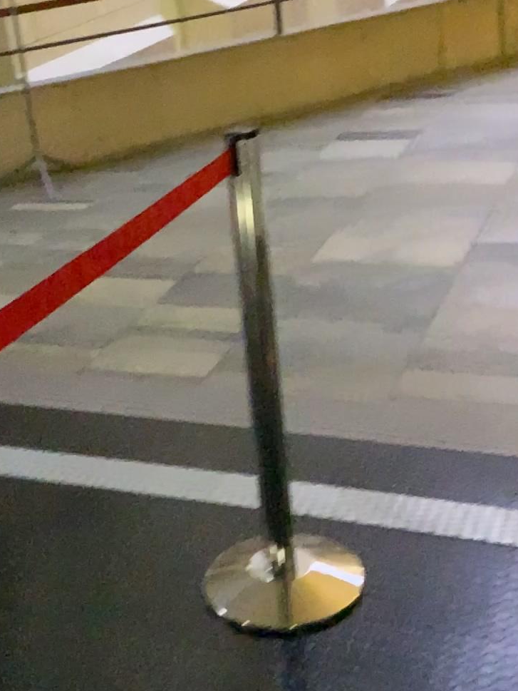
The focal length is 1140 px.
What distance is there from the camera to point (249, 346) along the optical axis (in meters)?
2.30

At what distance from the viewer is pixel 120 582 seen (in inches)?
103

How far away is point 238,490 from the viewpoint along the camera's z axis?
3.00 meters

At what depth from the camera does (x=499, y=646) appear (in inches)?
90.7

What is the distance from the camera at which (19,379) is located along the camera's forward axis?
365 cm

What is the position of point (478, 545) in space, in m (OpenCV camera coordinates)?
(0.49, 0.44, 2.65)

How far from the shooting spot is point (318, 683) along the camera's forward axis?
7.34 feet

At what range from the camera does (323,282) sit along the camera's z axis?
4.28 meters

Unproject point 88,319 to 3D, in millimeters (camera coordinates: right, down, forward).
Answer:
(-633, -92, 4211)

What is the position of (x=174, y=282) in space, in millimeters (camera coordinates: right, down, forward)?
(-335, -247, 4491)

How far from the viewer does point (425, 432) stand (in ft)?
10.5

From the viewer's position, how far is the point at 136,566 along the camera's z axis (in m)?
2.66
